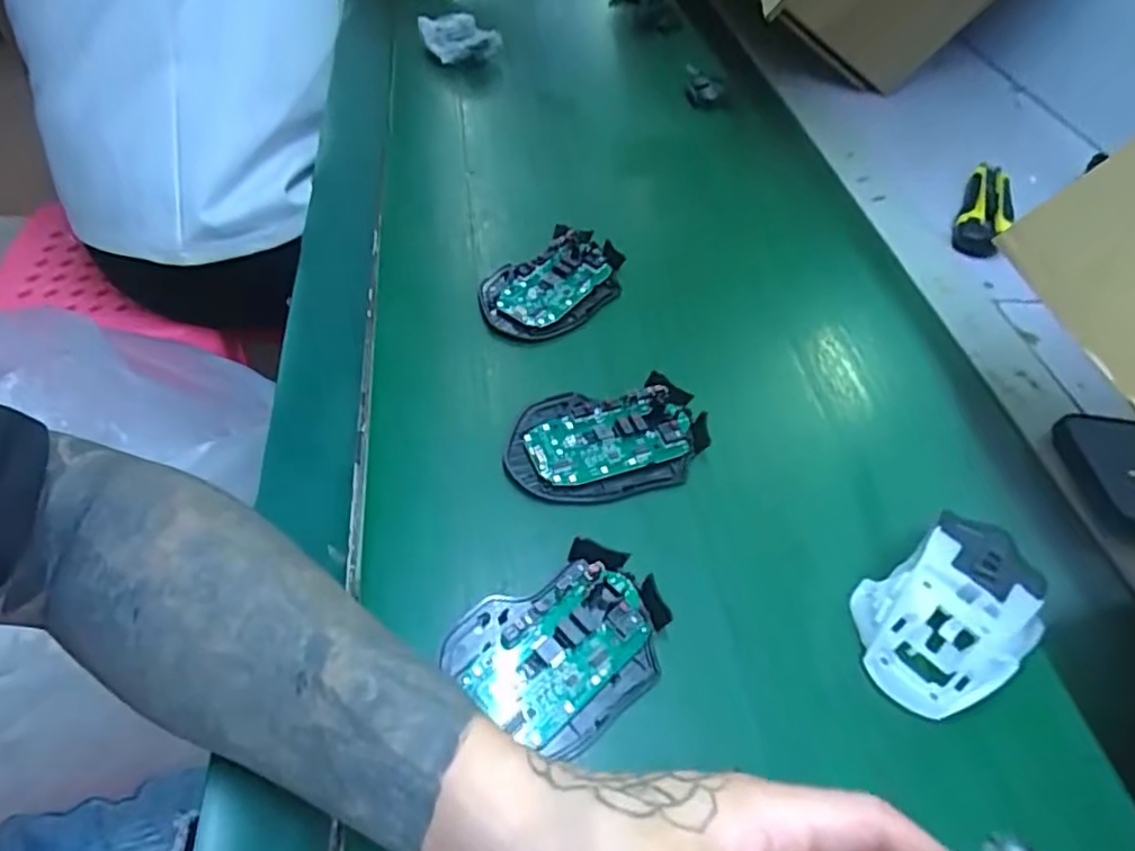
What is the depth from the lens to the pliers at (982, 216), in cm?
58.5
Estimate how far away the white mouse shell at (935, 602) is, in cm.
32.4
